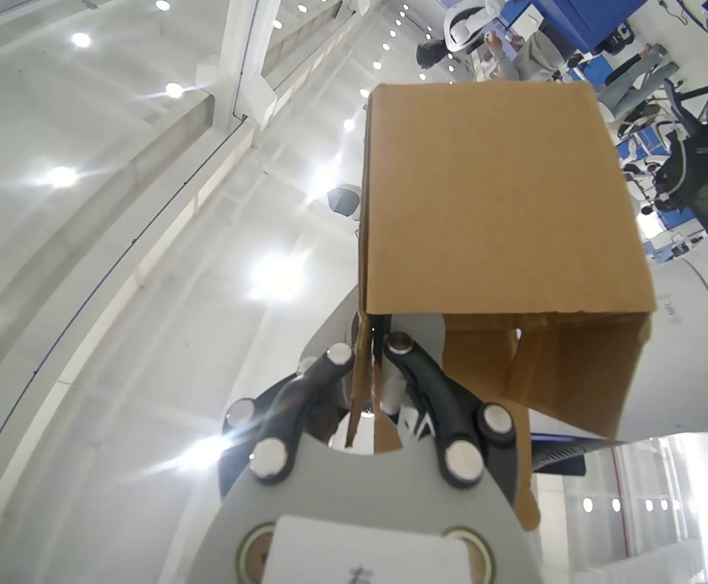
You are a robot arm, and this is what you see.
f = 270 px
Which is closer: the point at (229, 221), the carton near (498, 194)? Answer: Of the point at (229, 221) and the carton near (498, 194), the camera is closer to the carton near (498, 194).
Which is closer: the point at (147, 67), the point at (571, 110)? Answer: Of the point at (147, 67) and the point at (571, 110), the camera is closer to the point at (571, 110).
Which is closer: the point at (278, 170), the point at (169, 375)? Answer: Of the point at (278, 170) and the point at (169, 375), the camera is closer to the point at (169, 375).
